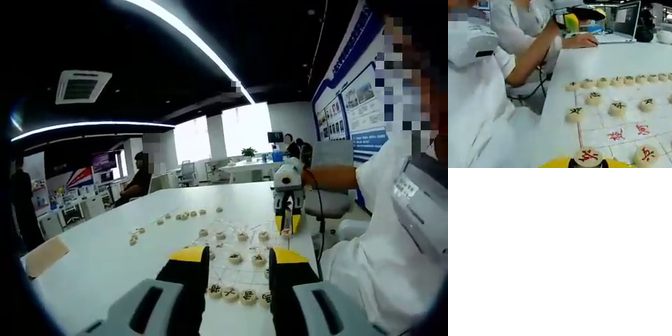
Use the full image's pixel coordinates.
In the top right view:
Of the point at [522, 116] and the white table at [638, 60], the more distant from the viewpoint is the white table at [638, 60].
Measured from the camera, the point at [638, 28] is 73.3 cm away.
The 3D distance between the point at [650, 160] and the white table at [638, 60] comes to 38.7 cm.
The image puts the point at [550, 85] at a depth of 31.6 cm.
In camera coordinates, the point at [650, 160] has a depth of 9.6 cm.
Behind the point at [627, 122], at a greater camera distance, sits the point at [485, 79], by 12.6 cm.
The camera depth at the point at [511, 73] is 48.5 cm.
